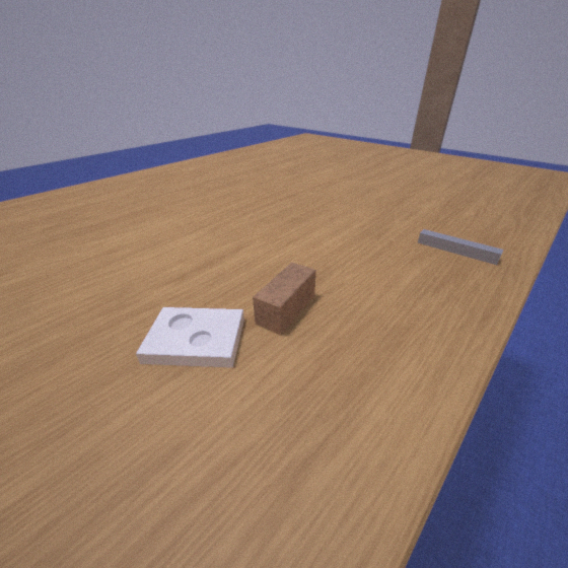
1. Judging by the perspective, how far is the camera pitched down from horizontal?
Around 36°.
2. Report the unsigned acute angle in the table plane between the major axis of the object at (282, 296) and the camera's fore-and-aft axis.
Around 32°.
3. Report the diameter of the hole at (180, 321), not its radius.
Around 0.019 metres.
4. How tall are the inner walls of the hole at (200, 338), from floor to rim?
Around 0.004 metres.
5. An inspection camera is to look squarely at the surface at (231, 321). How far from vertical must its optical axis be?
Around 0°.
